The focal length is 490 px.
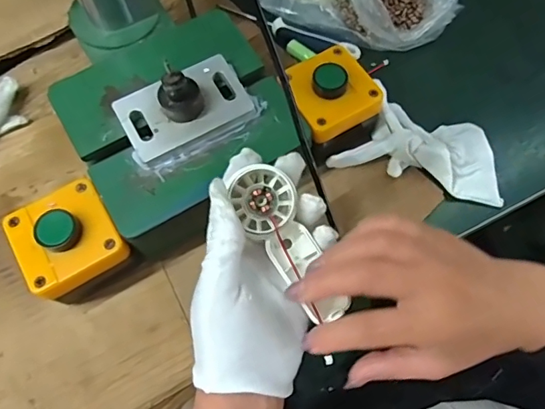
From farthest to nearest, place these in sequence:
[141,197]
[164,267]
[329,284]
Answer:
[164,267], [141,197], [329,284]

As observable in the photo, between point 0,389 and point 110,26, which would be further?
point 110,26

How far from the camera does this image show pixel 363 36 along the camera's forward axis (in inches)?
18.45

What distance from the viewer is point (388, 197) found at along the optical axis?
0.415 metres

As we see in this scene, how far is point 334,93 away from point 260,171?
0.113 m

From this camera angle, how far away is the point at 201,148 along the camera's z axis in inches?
14.96

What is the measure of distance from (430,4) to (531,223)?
0.871 meters

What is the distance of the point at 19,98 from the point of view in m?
0.470

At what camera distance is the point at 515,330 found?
29.1 centimetres

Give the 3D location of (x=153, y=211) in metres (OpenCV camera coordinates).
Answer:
(-0.086, 0.004, 0.365)

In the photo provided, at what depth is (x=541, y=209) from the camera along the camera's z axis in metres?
1.121

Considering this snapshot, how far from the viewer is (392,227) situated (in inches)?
11.22

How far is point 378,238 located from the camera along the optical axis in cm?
27.3

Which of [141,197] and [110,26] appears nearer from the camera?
[141,197]

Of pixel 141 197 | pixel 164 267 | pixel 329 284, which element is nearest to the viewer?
pixel 329 284

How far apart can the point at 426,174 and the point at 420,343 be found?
0.626 ft

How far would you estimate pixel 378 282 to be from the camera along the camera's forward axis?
271 mm

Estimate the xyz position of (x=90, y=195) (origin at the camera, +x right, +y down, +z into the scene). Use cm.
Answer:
(-13.3, -0.8, 37.3)

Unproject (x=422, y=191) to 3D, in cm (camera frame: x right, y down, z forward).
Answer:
(13.3, -1.2, 41.9)

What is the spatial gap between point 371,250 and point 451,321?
62mm

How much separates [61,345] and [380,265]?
26.2cm

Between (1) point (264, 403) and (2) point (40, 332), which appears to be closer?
(1) point (264, 403)

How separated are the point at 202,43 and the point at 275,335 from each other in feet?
0.831
